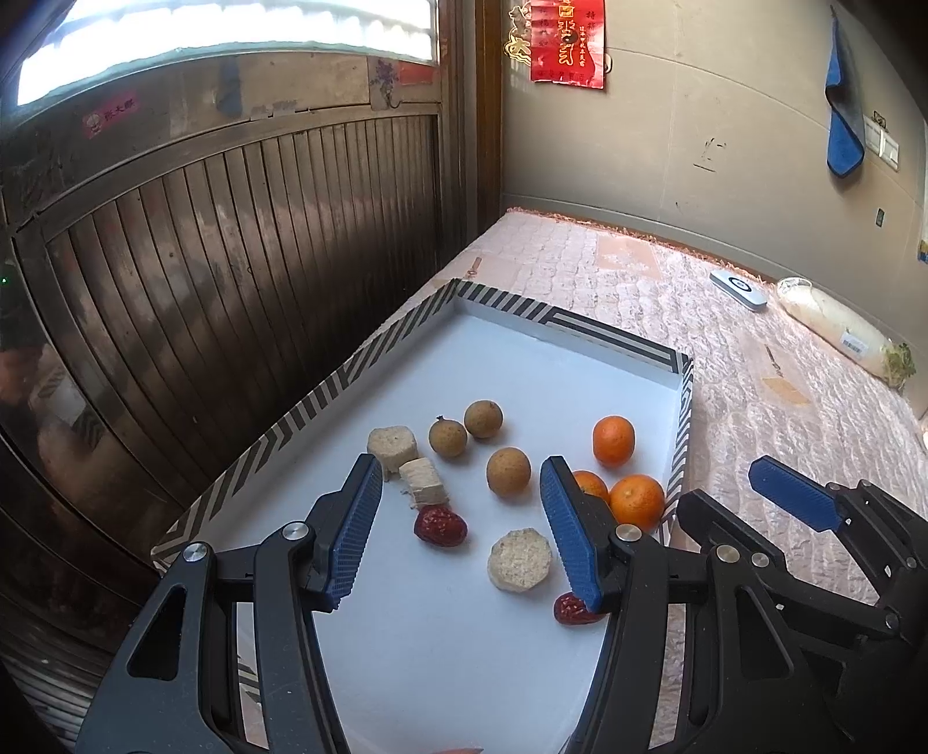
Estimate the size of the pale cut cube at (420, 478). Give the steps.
Real span: about 2.7 cm
Opposite edges: (412, 460), (431, 505)
Apparent span = sqrt((431 - 412)^2 + (505 - 460)^2) = 49 px
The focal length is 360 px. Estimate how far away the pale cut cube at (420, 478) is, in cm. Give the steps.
Distance = focal length * real span / apparent span = 360 * 2.7 / 49 = 19.8 cm
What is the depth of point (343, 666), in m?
0.127
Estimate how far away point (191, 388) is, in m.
0.250
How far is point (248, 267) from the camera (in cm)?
28.3
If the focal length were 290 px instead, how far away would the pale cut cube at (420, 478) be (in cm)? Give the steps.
Distance = focal length * real span / apparent span = 290 * 2.7 / 49 = 16.0 cm
